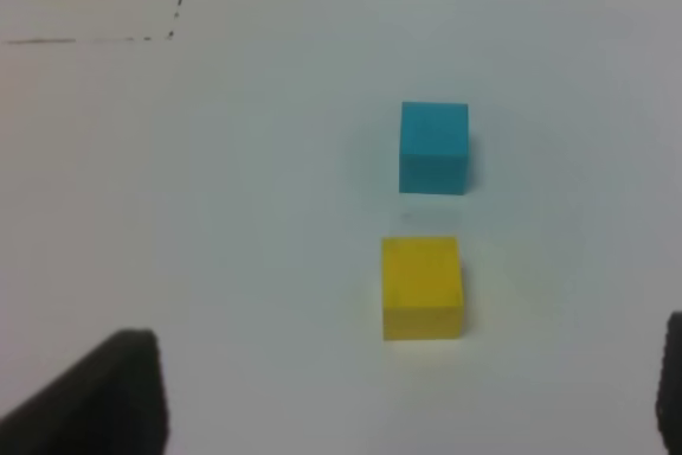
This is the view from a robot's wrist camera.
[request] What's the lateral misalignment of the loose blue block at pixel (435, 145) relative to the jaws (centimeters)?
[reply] 3.0 centimeters to the right or so.
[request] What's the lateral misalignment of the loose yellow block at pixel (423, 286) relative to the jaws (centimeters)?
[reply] 2.0 centimeters to the right or so.
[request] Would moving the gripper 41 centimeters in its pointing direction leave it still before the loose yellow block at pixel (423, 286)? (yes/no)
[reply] no
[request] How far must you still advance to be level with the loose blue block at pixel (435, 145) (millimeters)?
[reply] 287 millimeters from the fingertips.
